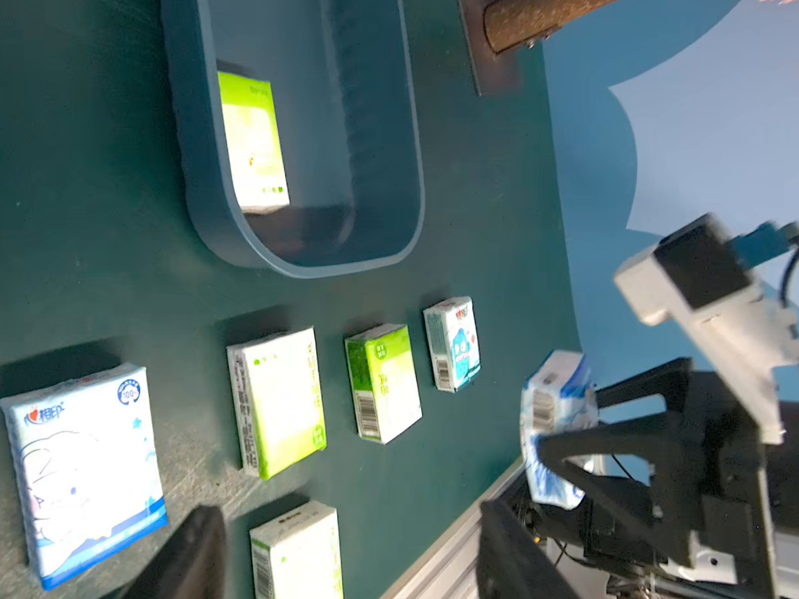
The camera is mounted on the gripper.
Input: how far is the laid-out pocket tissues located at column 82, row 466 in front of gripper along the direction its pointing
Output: 7 cm
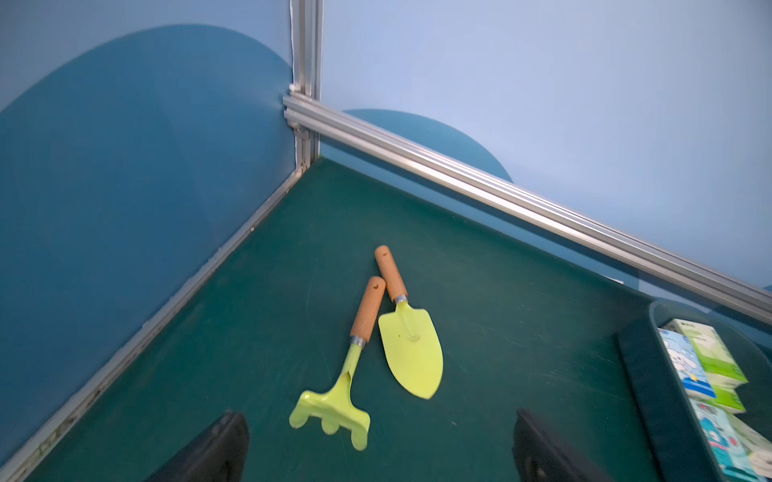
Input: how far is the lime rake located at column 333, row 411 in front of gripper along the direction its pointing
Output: 10 cm
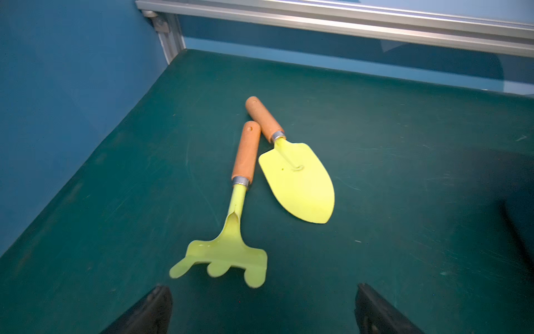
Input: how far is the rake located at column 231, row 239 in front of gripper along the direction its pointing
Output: 6 cm
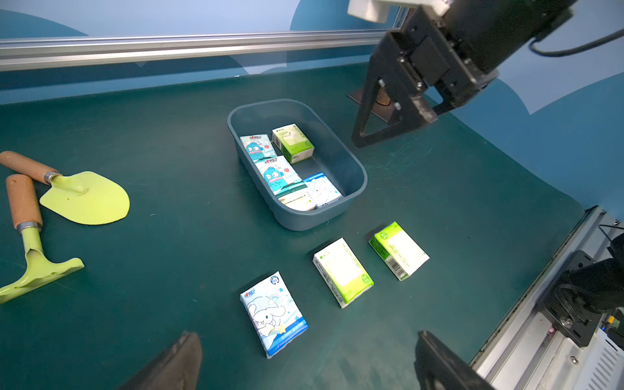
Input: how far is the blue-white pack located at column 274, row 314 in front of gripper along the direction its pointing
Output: 11 cm
